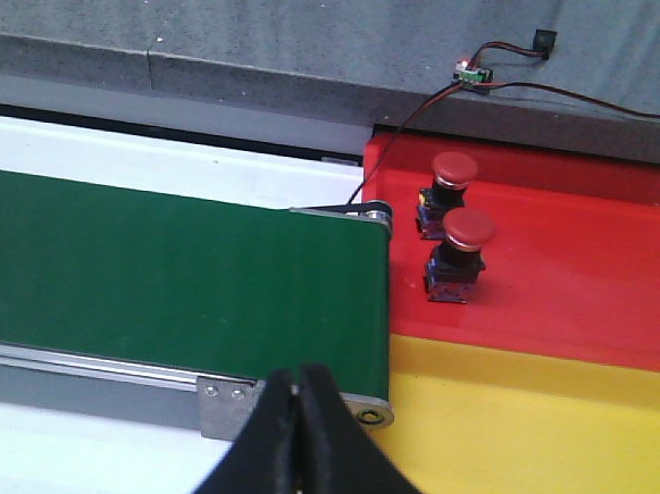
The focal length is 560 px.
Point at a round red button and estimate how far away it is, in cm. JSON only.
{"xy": [469, 227], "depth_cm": 41.2}
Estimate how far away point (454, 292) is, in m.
0.450
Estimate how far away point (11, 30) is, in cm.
53.2
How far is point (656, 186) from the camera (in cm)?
55.4
